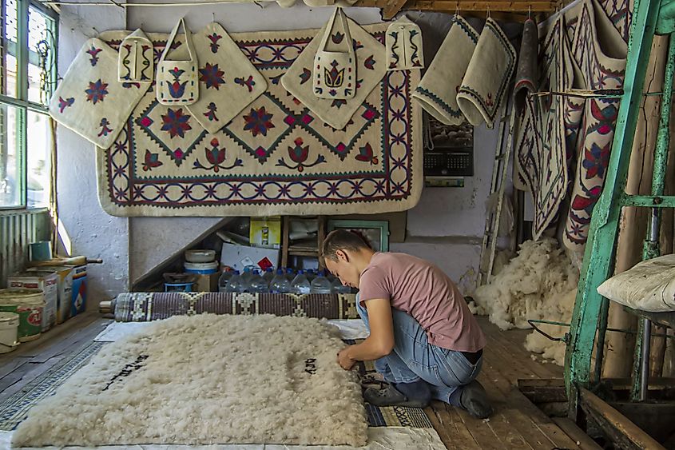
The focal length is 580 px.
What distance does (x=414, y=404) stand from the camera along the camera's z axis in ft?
7.44

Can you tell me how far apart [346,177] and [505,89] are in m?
1.20

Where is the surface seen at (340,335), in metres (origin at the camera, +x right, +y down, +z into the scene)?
(0.02, 0.61, 3.17)

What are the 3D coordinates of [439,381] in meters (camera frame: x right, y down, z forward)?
(0.39, 0.60, 2.21)

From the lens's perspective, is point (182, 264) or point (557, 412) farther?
point (182, 264)

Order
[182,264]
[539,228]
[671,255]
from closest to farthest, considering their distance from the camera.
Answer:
[671,255]
[539,228]
[182,264]

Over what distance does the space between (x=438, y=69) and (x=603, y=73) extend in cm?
110

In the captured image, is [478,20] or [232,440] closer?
[232,440]

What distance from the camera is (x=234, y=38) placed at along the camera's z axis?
3.85 m

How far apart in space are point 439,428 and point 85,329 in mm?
2309

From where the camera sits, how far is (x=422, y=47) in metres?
3.81

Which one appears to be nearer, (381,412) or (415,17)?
(381,412)

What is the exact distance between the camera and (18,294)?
3.21 m

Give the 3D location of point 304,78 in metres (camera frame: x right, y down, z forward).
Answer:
(-0.22, -0.96, 3.79)

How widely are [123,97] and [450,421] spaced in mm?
2963

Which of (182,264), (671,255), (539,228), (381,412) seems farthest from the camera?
(182,264)

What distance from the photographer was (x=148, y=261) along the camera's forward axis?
4016 millimetres

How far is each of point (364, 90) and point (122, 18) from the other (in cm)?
170

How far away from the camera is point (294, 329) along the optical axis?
3090 mm

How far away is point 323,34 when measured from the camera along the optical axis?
12.4 ft

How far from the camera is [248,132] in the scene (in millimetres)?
3844

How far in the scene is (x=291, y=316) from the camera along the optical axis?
3.35m

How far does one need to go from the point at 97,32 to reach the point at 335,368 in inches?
113
